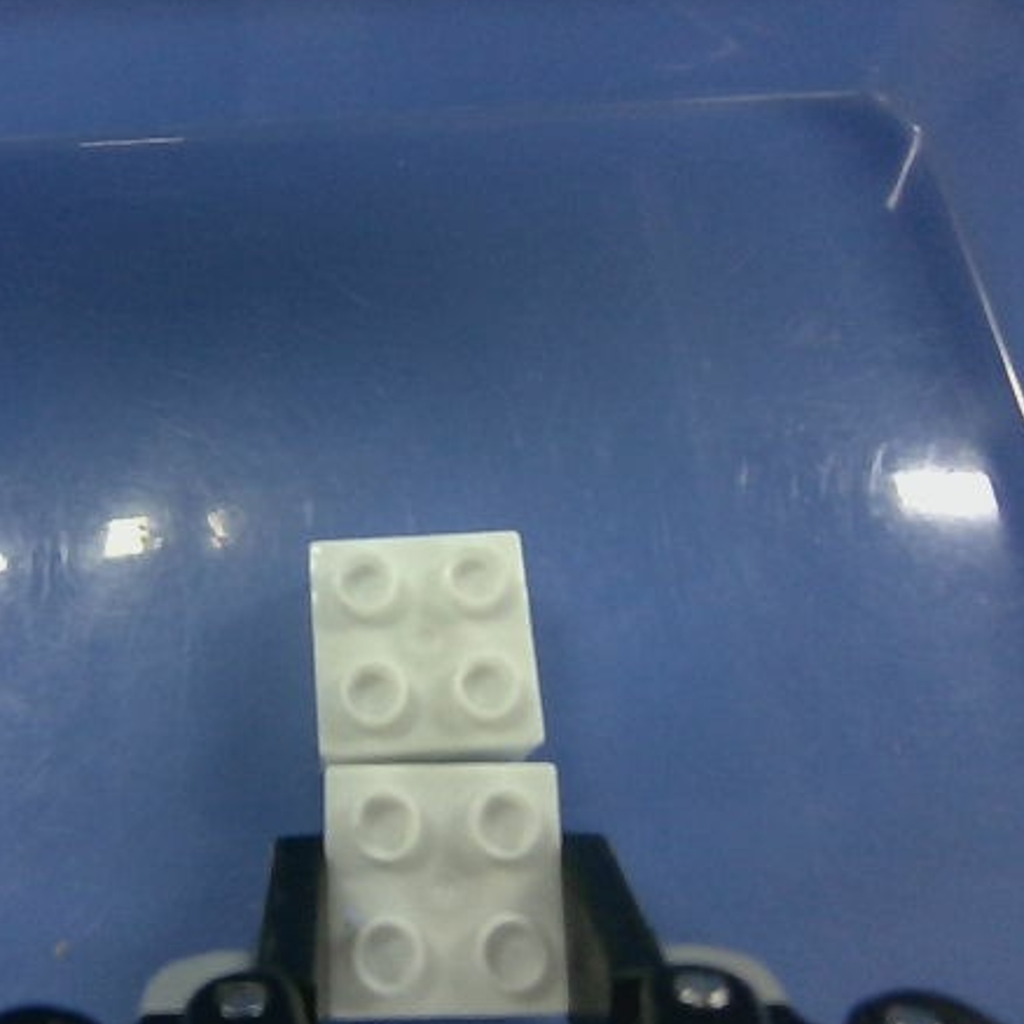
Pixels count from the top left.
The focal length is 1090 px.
When you look at this photo, can you tell me which of the two, the block at (426, 662) or the blue tray at (57, 288), is positioned farther away from the camera that took it? Answer in JSON.
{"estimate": "blue tray"}
Is the block at (426, 662) small enough across to fit a 0.05 m opening? Answer in JSON.
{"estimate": true}
